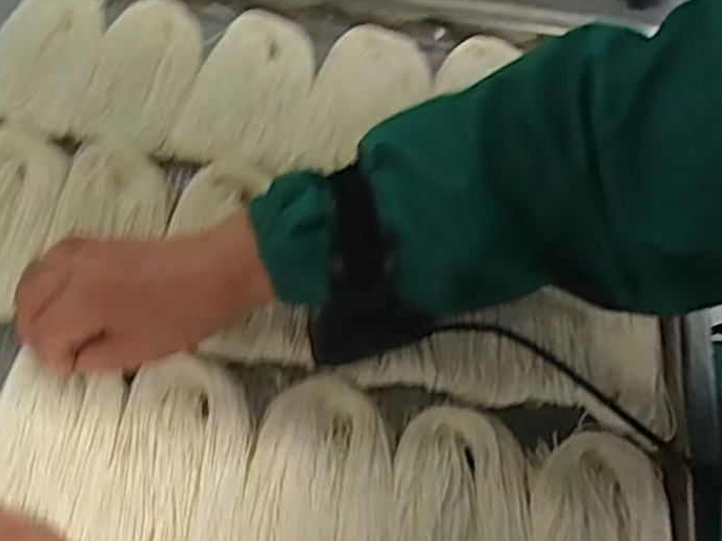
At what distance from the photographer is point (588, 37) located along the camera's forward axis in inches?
16.68

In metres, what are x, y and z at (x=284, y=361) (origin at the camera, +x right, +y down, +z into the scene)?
(-0.049, 0.058, 0.480)

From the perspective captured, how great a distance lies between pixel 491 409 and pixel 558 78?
19.5 centimetres

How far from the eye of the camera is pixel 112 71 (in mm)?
557

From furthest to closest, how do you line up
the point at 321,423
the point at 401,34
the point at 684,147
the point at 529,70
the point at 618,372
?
the point at 401,34, the point at 618,372, the point at 321,423, the point at 529,70, the point at 684,147

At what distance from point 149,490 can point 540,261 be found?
251 millimetres

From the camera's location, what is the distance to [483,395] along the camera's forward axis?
0.483 meters

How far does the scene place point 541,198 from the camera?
40.5 cm

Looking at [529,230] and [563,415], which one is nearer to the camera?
[529,230]

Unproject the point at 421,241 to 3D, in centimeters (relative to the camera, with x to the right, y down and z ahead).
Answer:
(3.0, -1.5, 41.2)

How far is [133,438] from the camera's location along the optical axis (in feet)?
1.418

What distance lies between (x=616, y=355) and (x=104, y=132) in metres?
0.371

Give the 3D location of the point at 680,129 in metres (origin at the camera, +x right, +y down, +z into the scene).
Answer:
(0.139, -0.061, 0.372)

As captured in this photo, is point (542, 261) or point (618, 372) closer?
point (542, 261)

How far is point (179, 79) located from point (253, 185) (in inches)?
4.20

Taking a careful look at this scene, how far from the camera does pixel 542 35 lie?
635 millimetres

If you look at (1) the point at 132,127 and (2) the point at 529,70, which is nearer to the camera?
(2) the point at 529,70

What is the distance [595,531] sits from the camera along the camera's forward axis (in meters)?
0.452

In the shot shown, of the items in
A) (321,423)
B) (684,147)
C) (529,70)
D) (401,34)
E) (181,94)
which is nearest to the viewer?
(684,147)

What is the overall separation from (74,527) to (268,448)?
119 millimetres

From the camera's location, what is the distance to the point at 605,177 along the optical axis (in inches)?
14.96

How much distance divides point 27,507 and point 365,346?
8.53 inches

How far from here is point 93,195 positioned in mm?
510
